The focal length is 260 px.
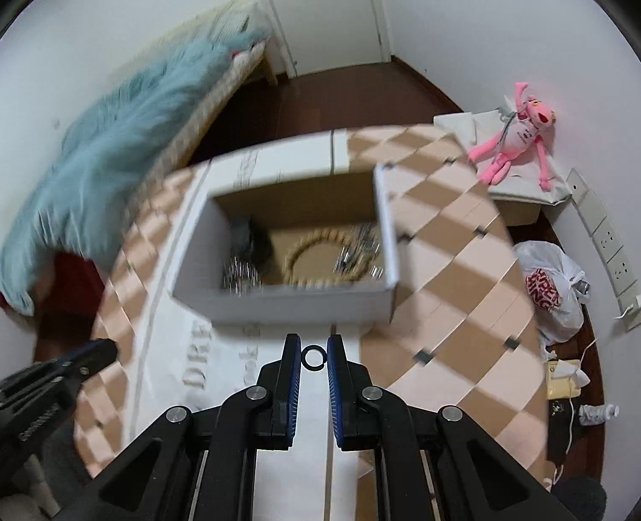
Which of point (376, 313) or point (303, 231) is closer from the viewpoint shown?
point (376, 313)

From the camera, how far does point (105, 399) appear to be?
0.705 feet

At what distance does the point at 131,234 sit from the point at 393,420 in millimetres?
489

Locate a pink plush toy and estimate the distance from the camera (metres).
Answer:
(514,135), 0.539 metres

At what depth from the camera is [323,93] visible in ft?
5.085

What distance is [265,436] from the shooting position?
5.9cm

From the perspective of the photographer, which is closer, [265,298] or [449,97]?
[265,298]

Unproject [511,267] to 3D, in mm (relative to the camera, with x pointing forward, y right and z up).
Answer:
(207, 189, -4)

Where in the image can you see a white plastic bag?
(548, 288)

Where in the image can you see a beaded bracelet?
(319, 259)

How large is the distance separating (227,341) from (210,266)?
0.251 feet

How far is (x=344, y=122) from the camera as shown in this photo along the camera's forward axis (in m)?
1.249

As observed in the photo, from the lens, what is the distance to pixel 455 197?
26.7 cm

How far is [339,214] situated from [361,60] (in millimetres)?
2331

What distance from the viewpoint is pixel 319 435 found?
17.1 cm

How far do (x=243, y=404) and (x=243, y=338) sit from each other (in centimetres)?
17.4

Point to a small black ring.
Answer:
(314, 357)

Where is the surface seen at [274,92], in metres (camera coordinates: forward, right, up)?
(1.774, -0.357, 1.357)

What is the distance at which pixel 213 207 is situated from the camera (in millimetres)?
257

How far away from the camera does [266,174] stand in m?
0.362

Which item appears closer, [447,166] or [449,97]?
[447,166]
